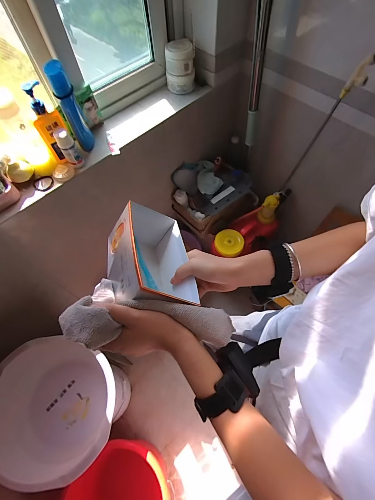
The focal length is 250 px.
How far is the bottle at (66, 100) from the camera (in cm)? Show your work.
Edge pixels: (48, 61), (93, 148)
Actual size ≈ 26.4 cm
Size in pixels = √((93 − 48)² + (148 − 61)²) = 98 px
Distance = focal length × actual size ÷ size in pixels = 250 × 26.4 ÷ 98 = 67.3 cm
